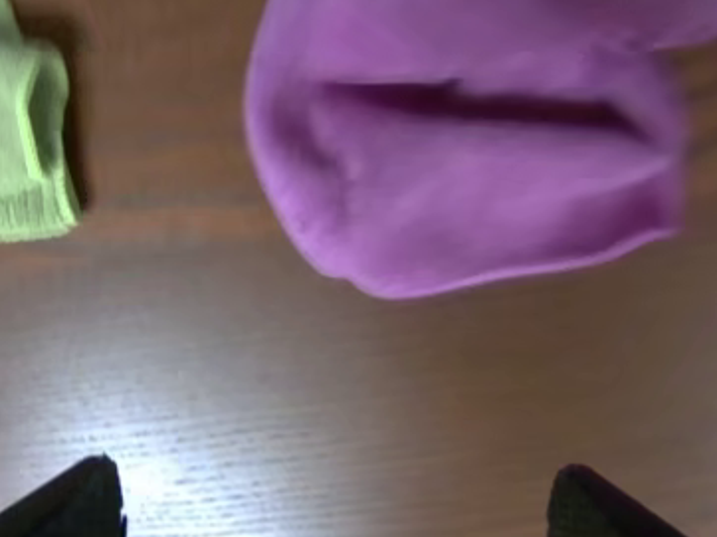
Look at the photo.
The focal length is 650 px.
Which direction should the gripper move sideways to give the purple cloth located at (466, 111) a wide berth?
left
Would the fingertips overshoot the level of the purple cloth located at (466, 111) were the gripper moved 8 cm forward along its axis? Answer yes or no.
no
